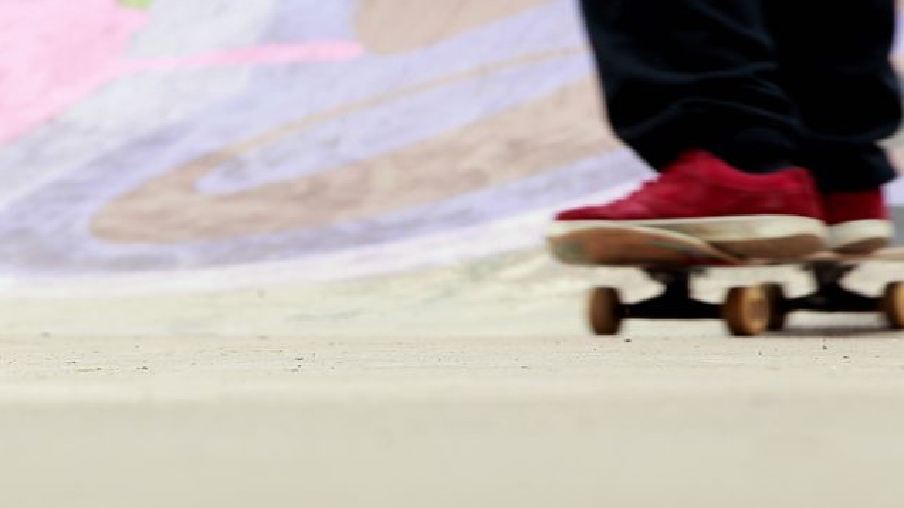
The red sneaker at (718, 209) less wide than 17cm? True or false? True
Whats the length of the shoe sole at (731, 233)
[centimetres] 28cm
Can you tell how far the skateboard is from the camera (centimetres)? 244cm
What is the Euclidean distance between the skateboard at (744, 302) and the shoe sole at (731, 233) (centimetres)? 7cm
